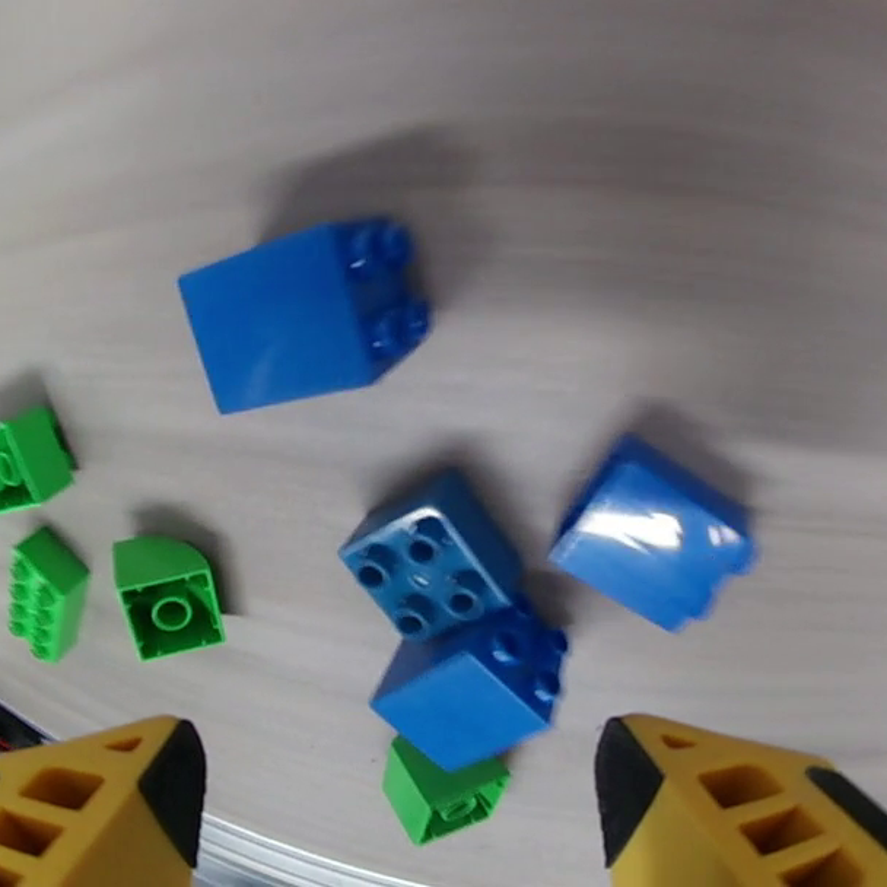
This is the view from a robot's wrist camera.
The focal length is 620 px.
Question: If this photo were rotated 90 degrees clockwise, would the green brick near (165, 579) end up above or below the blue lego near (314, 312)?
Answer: above

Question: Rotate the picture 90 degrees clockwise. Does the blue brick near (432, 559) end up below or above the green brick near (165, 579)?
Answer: below

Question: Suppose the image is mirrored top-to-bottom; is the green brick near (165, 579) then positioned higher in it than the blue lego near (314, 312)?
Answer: yes

